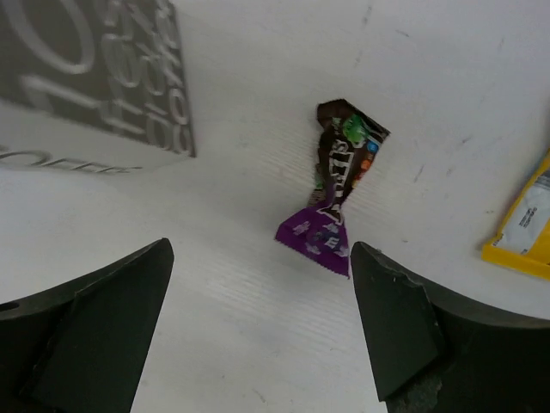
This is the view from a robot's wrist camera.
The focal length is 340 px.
Question: how far forward along the gripper's pointing direction is the yellow packet at (520, 247) relative to the finger tips
(in cm)
Answer: Something like 5.3 centimeters.

Question: Relative to the hand, does the yellow packet at (520, 247) fall on the left or right?
Answer: Looks like right.

Question: Is the dark purple packet at (352, 138) left or right of the gripper, and by how much, in cm?
Answer: Roughly 6.2 centimeters right.

Question: depth from camera for the dark purple packet at (352, 138)
(in cm)
Answer: Roughly 24.6 centimeters.

